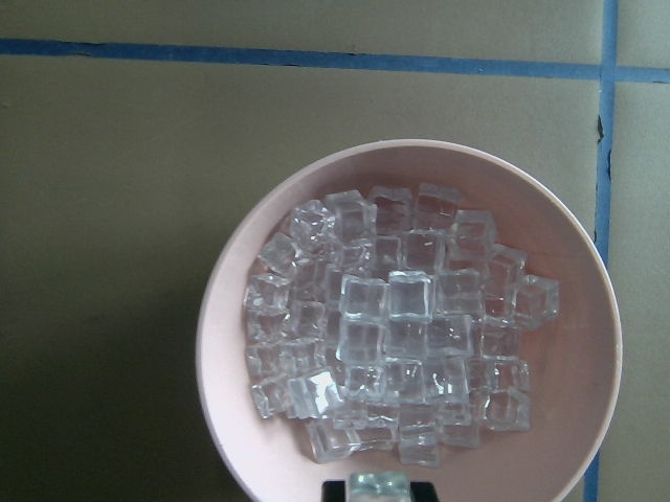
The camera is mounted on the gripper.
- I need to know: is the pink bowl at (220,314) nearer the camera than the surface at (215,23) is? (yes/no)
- Yes.
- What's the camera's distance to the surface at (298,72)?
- 32 centimeters.
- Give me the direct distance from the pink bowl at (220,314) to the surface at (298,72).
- 17 centimeters.
